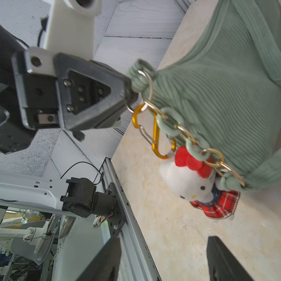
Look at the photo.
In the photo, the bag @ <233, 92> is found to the right of the gripper.
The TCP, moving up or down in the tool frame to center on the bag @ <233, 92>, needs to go 6.7 cm up.
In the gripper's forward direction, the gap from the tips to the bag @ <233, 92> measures 8.8 cm.
